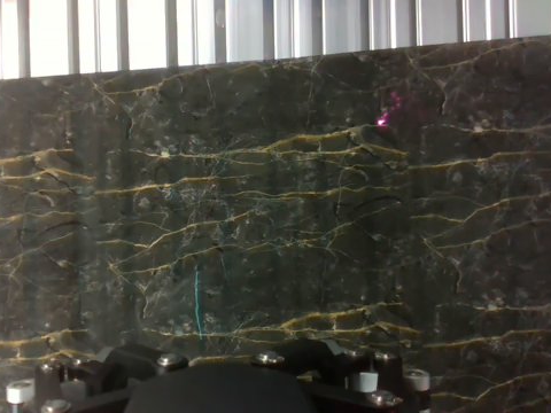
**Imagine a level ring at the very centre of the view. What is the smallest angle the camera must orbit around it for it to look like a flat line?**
Approximately 84 deg

